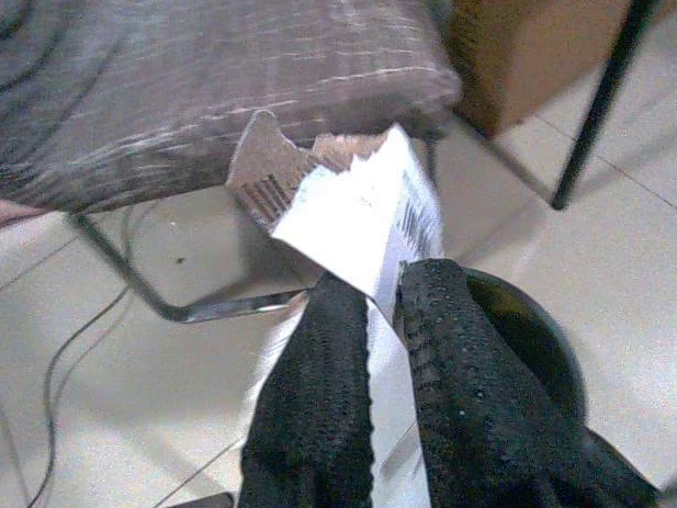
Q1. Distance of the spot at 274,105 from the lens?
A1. 38.4 cm

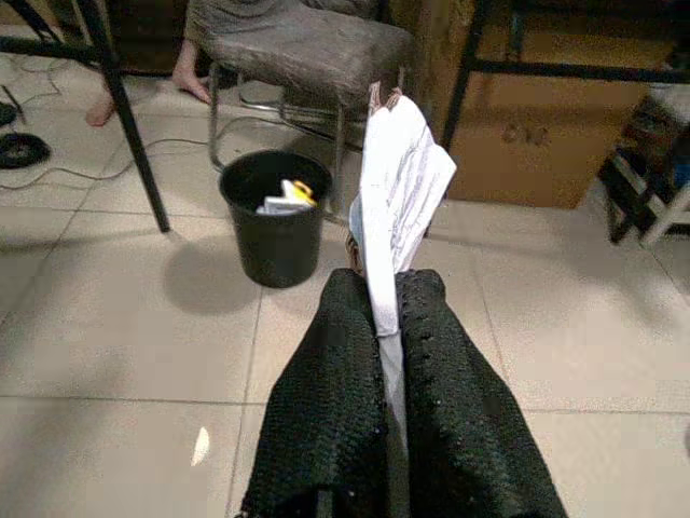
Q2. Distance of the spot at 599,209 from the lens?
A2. 136.5 cm

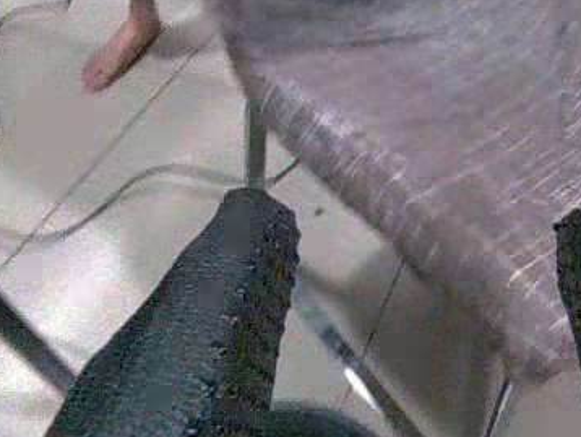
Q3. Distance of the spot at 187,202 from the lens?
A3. 106.7 cm

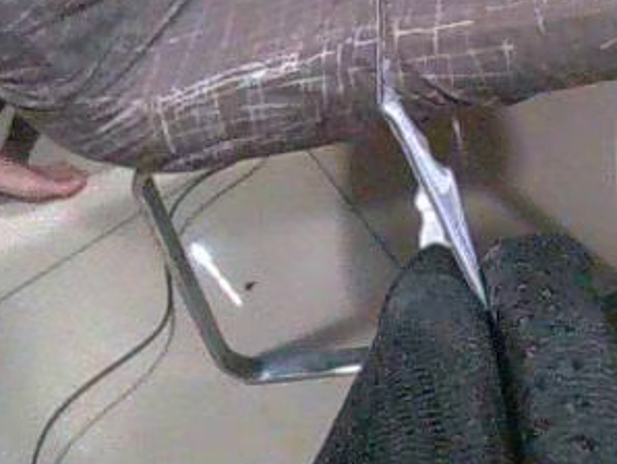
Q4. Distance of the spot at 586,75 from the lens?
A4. 52.3 cm

